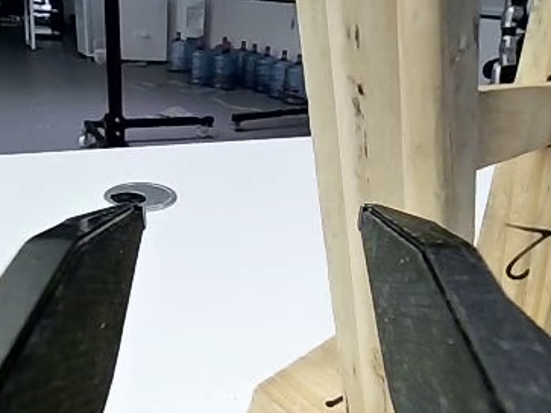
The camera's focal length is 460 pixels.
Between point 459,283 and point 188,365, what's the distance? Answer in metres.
Point 459,283 and point 188,365 sit about 0.18 m from each other.

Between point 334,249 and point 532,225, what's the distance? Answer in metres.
Point 334,249 and point 532,225 sit about 0.12 m from each other.

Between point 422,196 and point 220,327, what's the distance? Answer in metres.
Point 422,196 and point 220,327 sit about 0.17 m from each other.

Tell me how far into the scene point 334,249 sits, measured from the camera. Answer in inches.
In this image, the depth of point 334,249 is roughly 5 in.

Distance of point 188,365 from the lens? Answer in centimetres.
Point 188,365 is at a depth of 22 cm.

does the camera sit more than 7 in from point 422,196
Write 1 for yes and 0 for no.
0

